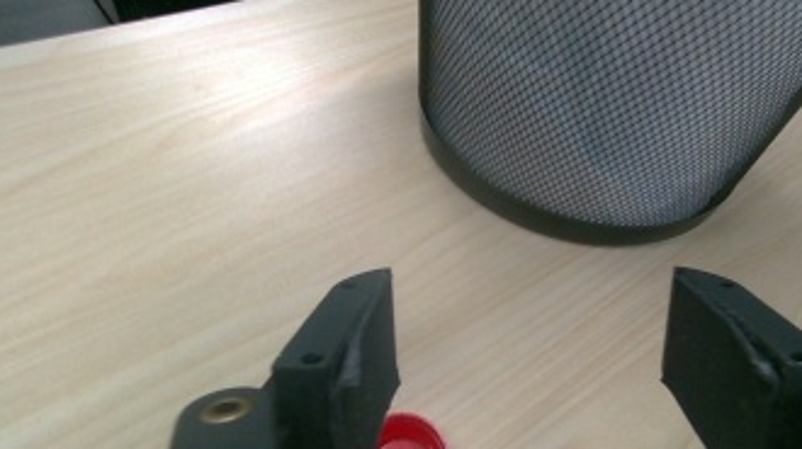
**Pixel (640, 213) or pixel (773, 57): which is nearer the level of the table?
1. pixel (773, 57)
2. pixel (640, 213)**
2

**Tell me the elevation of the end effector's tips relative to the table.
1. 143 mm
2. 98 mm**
2

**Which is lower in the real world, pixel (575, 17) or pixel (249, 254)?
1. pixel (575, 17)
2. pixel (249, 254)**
2

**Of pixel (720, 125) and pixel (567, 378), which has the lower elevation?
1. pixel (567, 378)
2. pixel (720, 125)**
1

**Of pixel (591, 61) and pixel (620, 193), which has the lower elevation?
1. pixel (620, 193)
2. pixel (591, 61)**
1

